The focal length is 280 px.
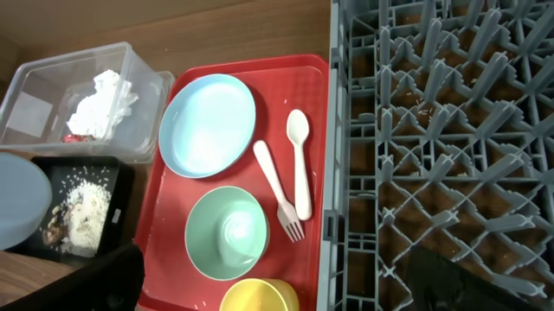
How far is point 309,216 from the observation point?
0.368 meters

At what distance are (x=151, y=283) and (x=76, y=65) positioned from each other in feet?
1.424

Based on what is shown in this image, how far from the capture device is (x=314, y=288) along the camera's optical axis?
0.343m

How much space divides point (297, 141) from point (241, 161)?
95 millimetres

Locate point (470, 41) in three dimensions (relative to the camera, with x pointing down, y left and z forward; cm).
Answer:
(-14.7, -25.5, 36.1)

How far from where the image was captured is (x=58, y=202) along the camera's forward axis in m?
0.555

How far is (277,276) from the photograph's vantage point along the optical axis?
366mm

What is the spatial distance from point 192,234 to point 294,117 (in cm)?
22.0

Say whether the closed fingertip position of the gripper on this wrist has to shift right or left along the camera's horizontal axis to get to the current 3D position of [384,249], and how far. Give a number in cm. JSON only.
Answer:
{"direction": "right", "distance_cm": 13.0}

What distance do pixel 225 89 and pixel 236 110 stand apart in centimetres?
4.8

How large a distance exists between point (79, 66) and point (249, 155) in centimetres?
39.7

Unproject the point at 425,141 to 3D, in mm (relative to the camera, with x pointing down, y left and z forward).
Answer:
(-16, -184, 339)

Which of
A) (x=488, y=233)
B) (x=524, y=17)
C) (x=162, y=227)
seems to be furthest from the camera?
(x=162, y=227)

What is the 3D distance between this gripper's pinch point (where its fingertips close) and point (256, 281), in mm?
239

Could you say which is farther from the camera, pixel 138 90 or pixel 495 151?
pixel 138 90

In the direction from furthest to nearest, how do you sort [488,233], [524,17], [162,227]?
[162,227] → [524,17] → [488,233]

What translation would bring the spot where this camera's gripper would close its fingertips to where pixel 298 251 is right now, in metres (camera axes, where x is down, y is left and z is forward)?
(0.092, -0.031, 0.271)

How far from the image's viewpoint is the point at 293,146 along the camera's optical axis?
410 mm

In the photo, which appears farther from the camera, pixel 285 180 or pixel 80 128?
pixel 80 128

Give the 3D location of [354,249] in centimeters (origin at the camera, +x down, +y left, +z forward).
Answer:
(11.3, -9.6, 33.5)

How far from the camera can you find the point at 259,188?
1.355 feet

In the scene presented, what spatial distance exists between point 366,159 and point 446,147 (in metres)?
0.092

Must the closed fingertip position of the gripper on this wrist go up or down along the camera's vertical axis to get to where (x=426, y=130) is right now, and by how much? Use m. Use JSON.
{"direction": "up", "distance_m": 0.064}

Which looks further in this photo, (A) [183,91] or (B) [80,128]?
(B) [80,128]

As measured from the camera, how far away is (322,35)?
45.4cm

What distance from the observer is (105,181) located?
52.7 cm

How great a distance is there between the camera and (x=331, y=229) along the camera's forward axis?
27.2 centimetres
